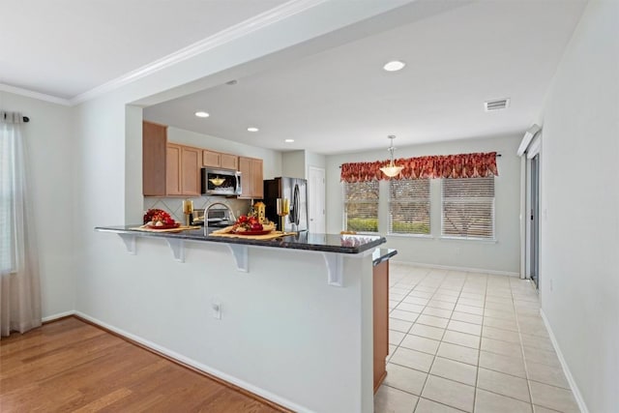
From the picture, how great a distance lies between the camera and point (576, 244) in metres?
2.03

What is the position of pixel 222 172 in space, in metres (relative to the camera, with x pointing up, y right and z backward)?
(0.56, -1.44, -5.03)

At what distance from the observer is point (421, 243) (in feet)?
20.3

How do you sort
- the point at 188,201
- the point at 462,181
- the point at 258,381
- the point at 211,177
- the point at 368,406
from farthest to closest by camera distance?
the point at 462,181 → the point at 211,177 → the point at 188,201 → the point at 258,381 → the point at 368,406

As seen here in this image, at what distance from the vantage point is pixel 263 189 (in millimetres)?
6113

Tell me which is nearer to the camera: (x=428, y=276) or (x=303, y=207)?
(x=428, y=276)

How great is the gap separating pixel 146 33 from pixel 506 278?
19.9 ft

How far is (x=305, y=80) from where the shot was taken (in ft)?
9.64

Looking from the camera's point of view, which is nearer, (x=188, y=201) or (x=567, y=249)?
(x=567, y=249)

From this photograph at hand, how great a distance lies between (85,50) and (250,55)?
1421mm

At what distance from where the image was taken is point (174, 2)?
179cm

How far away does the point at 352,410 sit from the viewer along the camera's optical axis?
1.68 metres

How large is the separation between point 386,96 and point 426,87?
0.42m

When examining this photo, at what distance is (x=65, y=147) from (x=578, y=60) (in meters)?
4.85

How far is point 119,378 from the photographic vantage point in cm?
228

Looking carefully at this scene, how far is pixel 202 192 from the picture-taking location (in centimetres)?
473

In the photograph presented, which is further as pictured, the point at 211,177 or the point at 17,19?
the point at 211,177

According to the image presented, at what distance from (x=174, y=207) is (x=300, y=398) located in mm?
3773

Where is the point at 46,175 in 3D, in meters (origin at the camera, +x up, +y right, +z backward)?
(0.34, -2.89, -3.32)

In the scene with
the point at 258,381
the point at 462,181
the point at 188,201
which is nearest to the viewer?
the point at 258,381

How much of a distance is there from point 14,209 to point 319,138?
4213mm

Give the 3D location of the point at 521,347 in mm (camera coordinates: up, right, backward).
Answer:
(-1289, 1938, -2750)

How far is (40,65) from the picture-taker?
2.59 metres
